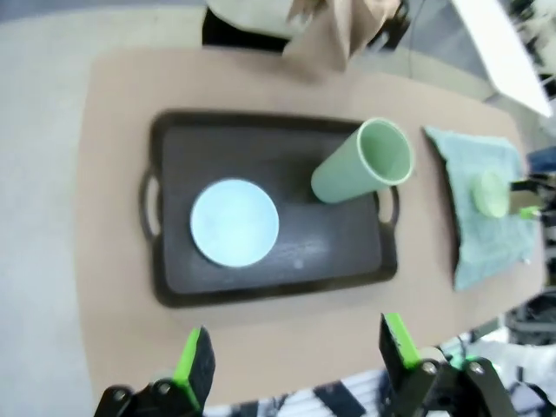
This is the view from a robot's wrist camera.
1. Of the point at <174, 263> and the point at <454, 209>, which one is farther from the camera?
The point at <454, 209> sits farther back.
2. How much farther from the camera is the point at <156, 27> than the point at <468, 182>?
By about 75.3 centimeters.
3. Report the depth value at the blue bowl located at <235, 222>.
Its depth is about 41.9 centimeters.
